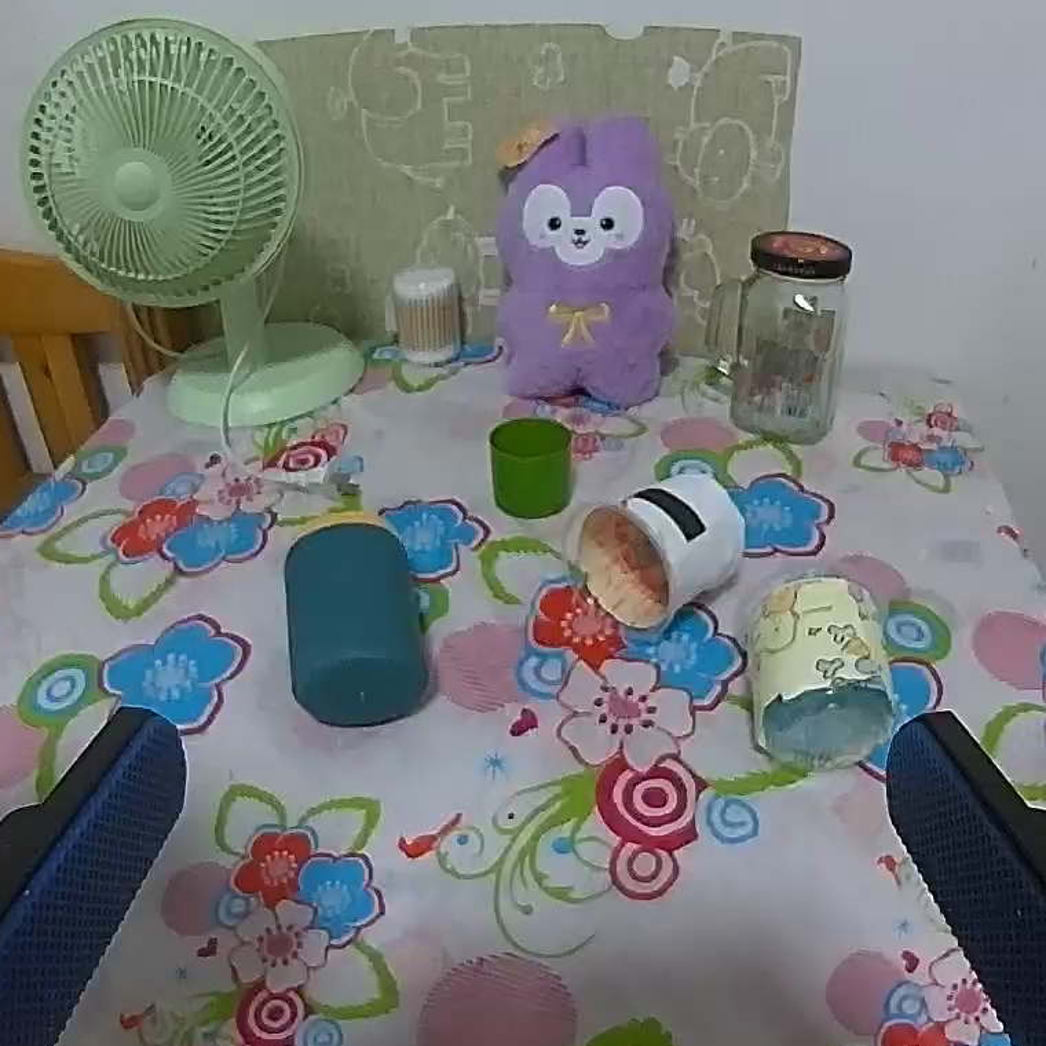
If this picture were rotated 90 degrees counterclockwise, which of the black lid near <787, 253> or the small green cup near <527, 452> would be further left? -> the black lid
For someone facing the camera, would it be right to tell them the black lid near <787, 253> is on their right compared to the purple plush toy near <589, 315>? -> no
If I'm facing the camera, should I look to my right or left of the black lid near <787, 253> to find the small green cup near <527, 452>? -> right
